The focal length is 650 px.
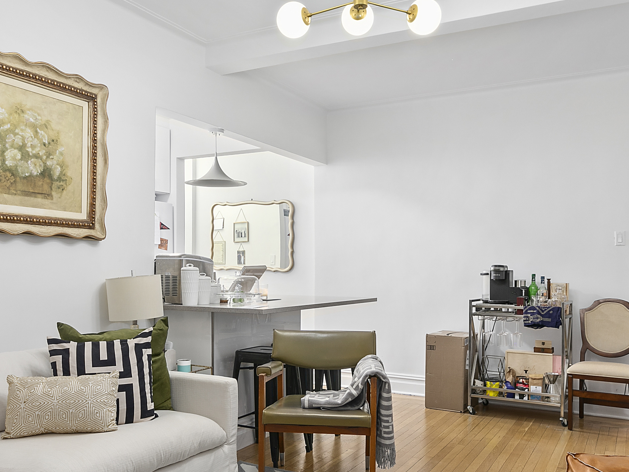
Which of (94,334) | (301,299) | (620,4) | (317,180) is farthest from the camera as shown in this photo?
(317,180)

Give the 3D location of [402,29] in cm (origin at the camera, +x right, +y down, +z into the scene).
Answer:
(51, -119, 387)

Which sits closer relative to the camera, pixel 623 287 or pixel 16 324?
pixel 16 324

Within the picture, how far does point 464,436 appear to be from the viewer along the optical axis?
4410mm

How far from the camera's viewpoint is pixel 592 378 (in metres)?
4.67

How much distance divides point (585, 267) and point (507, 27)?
2.11m

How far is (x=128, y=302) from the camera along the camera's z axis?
3.45m

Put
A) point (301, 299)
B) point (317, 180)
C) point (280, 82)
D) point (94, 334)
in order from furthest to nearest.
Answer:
point (317, 180), point (280, 82), point (301, 299), point (94, 334)

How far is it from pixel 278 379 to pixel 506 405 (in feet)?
8.06

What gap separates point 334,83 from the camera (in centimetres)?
548

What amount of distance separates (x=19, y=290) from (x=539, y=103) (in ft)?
14.1

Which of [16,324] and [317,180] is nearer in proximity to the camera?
[16,324]

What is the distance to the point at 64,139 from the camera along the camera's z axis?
3.39m

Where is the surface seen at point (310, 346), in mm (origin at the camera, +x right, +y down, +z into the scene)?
(-27, 628, 3629)

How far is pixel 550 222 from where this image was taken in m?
5.43

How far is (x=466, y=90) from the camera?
572cm

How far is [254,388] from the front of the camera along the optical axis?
13.3 feet

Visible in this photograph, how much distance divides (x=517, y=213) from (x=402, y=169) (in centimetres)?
113

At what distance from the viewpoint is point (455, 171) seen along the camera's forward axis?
584 centimetres

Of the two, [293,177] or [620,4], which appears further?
[293,177]

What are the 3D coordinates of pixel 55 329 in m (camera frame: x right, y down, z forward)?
(-1.36, 0.49, 3.34)

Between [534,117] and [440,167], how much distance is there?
2.87ft

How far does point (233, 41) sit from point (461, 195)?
8.11 ft
